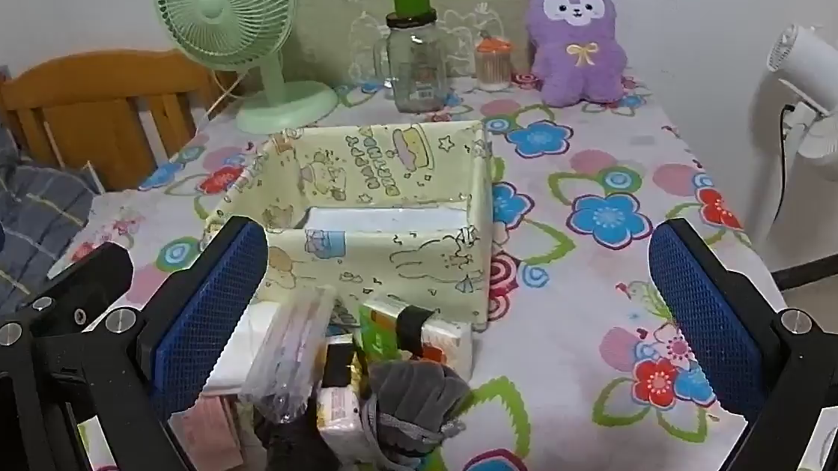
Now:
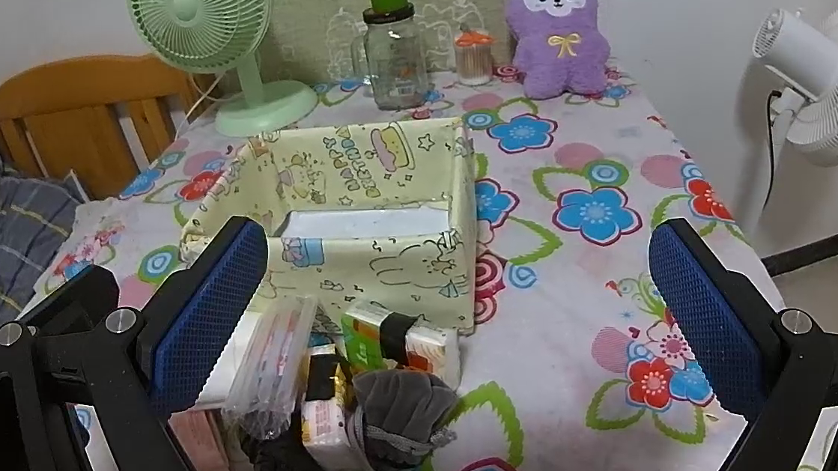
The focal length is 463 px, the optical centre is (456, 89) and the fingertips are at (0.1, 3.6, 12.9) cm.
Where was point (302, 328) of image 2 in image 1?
[321, 317]
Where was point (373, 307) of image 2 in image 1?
[390, 299]
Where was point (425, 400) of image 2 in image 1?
[438, 390]
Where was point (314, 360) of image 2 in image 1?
[331, 349]
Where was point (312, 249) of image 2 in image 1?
[334, 241]
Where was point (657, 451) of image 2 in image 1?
[660, 448]
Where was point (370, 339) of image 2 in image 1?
[386, 330]
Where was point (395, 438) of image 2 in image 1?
[407, 426]
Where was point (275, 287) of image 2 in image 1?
[295, 278]
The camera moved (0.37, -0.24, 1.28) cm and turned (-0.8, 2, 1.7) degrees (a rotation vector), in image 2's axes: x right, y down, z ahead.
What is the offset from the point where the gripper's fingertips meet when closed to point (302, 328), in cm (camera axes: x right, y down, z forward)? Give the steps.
In image 1: (321, 317)
Lens distortion: too large to triangulate
Estimated depth ≈ 24.0 cm
Right of the camera ≈ -9.3 cm
Down from the camera ≈ 14.3 cm
From the fingertips = (right, down, depth) − fingertips = (-9.3, 14.3, 24.0) − (0.1, 3.6, 12.9) = (-9.4, 10.7, 11.1) cm
Between the fingers? no
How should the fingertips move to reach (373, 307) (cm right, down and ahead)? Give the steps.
In image 1: (390, 299)
Lens distortion: too large to triangulate
Estimated depth ≈ 26.3 cm
Right of the camera ≈ -5.2 cm
Down from the camera ≈ 13.6 cm
From the fingertips = (right, down, depth) − fingertips = (-5.2, 13.6, 26.3) − (0.1, 3.6, 12.9) = (-5.3, 10.0, 13.4) cm
Between the fingers? no
